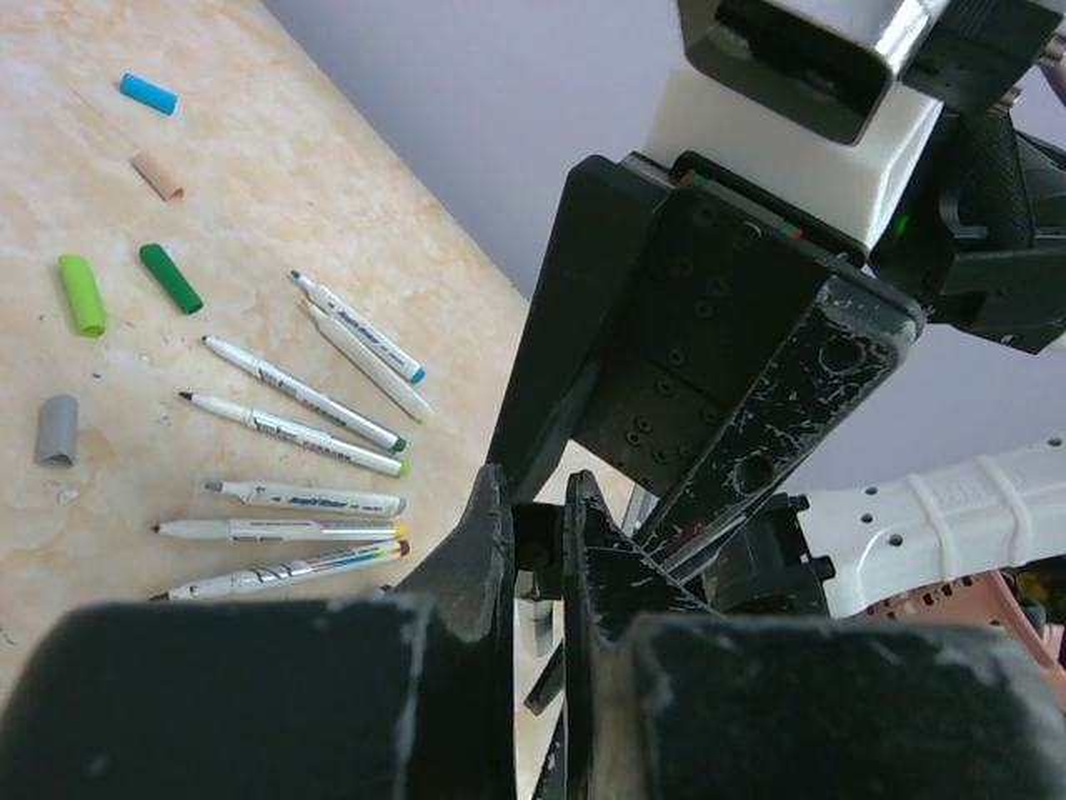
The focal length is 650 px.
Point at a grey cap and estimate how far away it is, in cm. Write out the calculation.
Pixel: (57, 424)
Endpoints: (54, 463), (59, 395)
Size in pixels = √((59 - 54)² + (463 - 395)²) = 68 px
True size ≈ 2.9 cm
Distance from the camera = focal length × true size / size in pixels = 650 × 2.9 / 68 = 27.7 cm
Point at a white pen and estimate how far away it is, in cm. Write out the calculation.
Pixel: (317, 440)
Endpoints: (178, 394), (409, 471)
Size in pixels = √((409 - 178)² + (471 - 394)²) = 243 px
True size ≈ 13.4 cm
Distance from the camera = focal length × true size / size in pixels = 650 × 13.4 / 243 = 35.8 cm
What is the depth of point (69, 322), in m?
0.31
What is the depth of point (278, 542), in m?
0.32
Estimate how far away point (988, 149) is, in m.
0.20
